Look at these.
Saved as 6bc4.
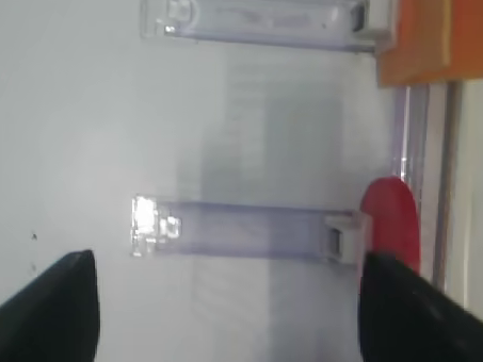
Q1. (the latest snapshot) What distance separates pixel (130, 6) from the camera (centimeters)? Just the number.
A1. 32.5

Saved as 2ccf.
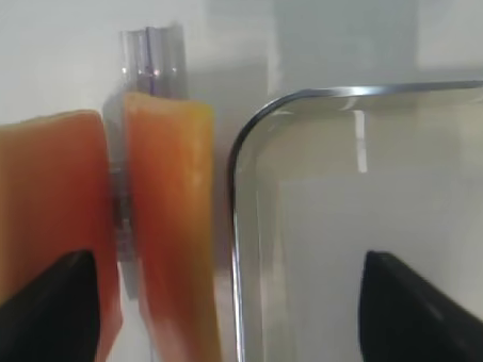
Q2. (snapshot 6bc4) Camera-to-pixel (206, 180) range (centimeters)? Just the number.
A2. 34.0

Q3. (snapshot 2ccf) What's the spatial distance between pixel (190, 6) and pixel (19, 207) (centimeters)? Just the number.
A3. 10.2

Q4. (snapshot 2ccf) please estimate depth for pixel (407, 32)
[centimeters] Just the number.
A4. 18.5

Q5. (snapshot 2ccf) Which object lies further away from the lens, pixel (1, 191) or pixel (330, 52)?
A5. pixel (330, 52)

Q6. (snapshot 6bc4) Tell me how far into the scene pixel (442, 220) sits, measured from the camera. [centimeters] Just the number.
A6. 35.0

